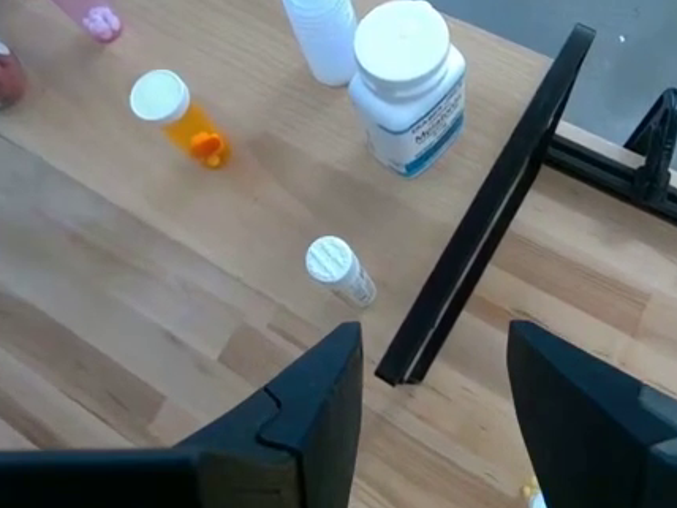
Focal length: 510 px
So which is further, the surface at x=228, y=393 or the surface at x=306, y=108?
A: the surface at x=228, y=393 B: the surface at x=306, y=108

A: the surface at x=228, y=393

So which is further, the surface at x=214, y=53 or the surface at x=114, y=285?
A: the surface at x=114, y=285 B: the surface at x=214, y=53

A: the surface at x=114, y=285

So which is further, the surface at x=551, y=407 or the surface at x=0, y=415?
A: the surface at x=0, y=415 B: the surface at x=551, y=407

A: the surface at x=0, y=415

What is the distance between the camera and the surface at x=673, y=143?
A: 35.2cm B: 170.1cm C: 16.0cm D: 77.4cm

A: 35.2cm

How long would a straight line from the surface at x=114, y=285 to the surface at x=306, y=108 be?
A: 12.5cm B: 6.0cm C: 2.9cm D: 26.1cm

D: 26.1cm

